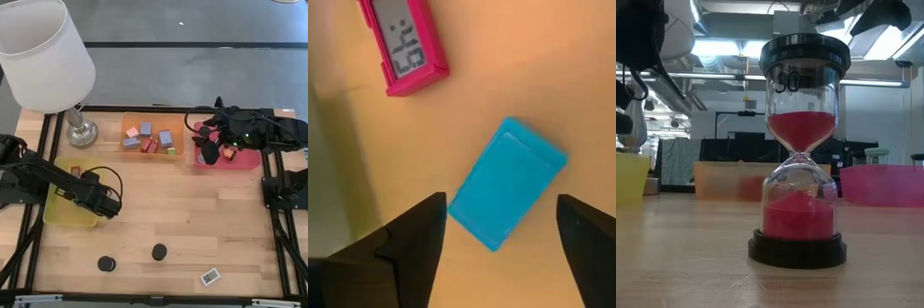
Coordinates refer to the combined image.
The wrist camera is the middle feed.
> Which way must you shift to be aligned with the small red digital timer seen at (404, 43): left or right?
Left
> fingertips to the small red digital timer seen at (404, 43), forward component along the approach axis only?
~6.4 cm
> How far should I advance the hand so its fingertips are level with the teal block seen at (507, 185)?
~2.5 cm
